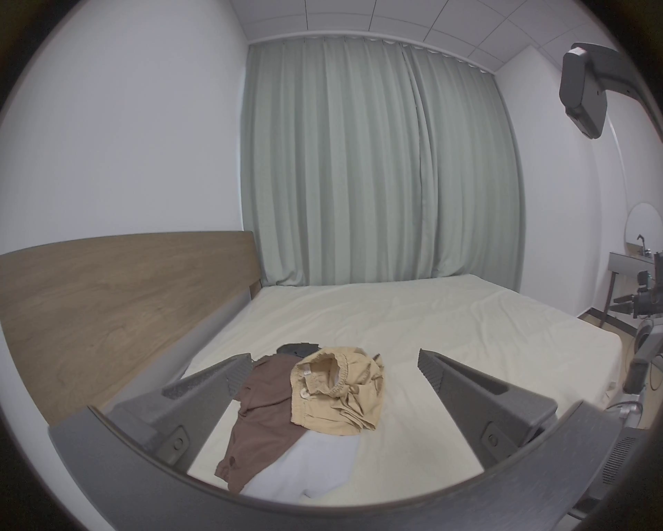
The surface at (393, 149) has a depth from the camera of 51 inches.
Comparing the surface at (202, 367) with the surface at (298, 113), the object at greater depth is the surface at (298, 113).
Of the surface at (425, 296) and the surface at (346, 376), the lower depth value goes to the surface at (346, 376).
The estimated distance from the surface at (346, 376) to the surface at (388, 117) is 72 inches.
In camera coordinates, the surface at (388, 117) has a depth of 49 inches.
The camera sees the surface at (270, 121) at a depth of 46 inches.
